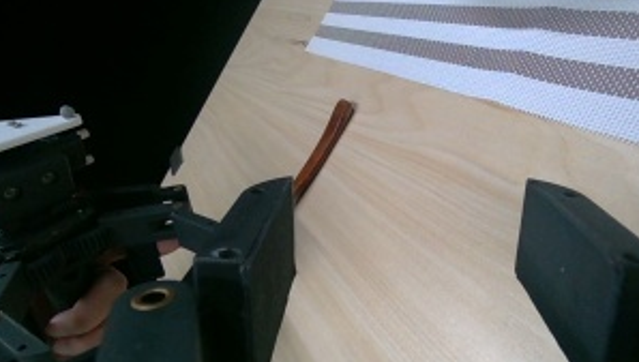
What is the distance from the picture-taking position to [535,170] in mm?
174

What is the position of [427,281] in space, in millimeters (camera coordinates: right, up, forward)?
(47, -43, 196)

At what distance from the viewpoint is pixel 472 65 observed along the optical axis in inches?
8.80

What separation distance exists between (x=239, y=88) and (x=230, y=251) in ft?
1.46

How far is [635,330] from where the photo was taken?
67mm

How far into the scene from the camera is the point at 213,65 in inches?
43.72

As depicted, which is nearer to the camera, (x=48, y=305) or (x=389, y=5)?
(x=48, y=305)

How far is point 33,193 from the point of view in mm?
261

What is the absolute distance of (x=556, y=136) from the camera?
172 mm

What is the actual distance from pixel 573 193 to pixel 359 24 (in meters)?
0.28

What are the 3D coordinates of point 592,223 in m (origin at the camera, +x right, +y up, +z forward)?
(0.047, -0.007, 0.076)

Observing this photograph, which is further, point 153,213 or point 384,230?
point 153,213

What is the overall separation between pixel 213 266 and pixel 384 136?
0.659 ft

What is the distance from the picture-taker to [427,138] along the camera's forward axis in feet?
0.76

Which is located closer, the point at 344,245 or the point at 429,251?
the point at 429,251

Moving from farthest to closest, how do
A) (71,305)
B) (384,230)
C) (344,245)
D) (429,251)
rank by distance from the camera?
(71,305)
(344,245)
(384,230)
(429,251)

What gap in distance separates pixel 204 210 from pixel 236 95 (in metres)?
0.13

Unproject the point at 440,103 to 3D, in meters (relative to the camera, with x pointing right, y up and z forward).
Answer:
(0.062, 0.039, 0.233)

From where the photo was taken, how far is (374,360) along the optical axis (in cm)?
20.4

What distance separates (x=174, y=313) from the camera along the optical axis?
65 millimetres

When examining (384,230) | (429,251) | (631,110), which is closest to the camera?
(631,110)

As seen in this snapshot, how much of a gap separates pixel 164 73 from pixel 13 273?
0.90 m
